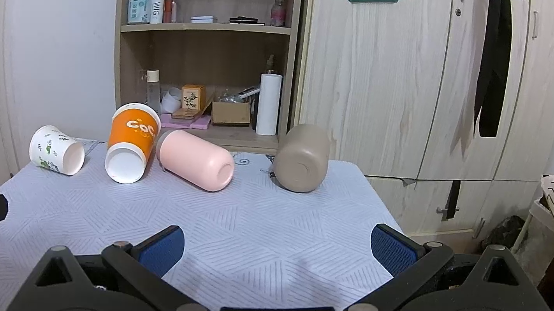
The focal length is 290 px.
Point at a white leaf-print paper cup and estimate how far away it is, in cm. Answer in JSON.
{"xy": [54, 151], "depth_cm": 33.4}
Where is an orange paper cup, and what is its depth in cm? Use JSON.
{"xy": [136, 125], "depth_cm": 39.6}
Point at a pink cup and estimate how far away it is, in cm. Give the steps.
Location: (197, 160)
Edge pixels: (186, 179), (204, 140)
Size in pixels = √((204 - 186)² + (179 - 140)²) = 43 px
Real size ≈ 5.8 cm
Distance from the camera = focal length × real size / size in pixels = 290 × 5.8 / 43 = 39.1 cm
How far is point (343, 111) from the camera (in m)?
0.70
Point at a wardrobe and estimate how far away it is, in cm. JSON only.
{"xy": [387, 76], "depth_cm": 66.4}
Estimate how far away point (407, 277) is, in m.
0.07
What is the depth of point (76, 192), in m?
0.33
